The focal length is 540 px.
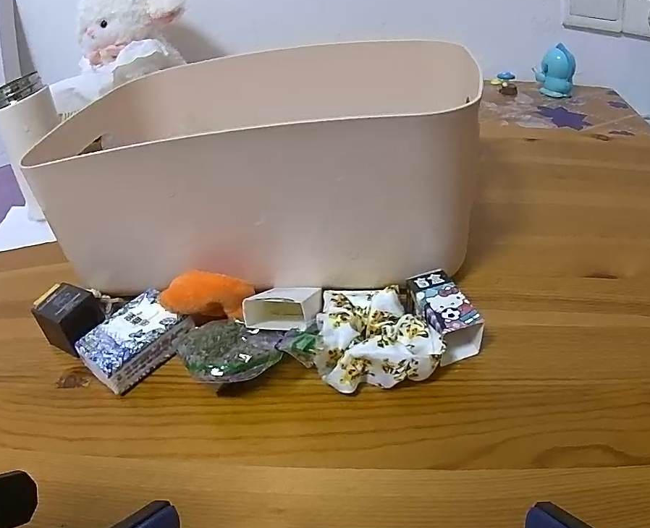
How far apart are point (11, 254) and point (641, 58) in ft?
2.713

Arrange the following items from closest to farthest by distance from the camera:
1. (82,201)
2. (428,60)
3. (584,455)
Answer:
(584,455) < (82,201) < (428,60)

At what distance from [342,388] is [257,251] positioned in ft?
0.329

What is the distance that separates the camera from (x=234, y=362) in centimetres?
25.6

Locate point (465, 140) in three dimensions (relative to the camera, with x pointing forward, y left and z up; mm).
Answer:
(271, -71, 66)

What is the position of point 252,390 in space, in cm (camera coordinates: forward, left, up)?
(28.1, 3.9, -6.6)

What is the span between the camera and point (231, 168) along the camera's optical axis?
282 millimetres

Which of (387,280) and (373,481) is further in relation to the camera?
(387,280)

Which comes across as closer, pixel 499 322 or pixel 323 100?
pixel 499 322

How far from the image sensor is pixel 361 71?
43.3 cm

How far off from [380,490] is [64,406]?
0.650ft

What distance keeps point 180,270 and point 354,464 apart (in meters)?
0.172

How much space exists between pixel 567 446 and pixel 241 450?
0.156 meters

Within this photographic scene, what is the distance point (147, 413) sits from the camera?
0.278 metres

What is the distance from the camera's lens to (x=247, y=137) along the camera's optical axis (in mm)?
269

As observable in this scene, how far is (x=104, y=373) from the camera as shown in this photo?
11.10 inches

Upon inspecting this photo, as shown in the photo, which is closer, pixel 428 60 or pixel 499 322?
pixel 499 322

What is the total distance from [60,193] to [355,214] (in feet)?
0.607

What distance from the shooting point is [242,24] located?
0.709 m

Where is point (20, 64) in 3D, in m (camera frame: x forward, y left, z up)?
(0.754, 0.498, 0.356)

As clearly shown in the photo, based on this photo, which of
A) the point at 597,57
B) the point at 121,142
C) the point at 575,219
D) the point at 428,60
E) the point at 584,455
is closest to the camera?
the point at 584,455

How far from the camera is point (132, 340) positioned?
0.297 meters

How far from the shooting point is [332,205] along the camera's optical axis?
0.946 feet
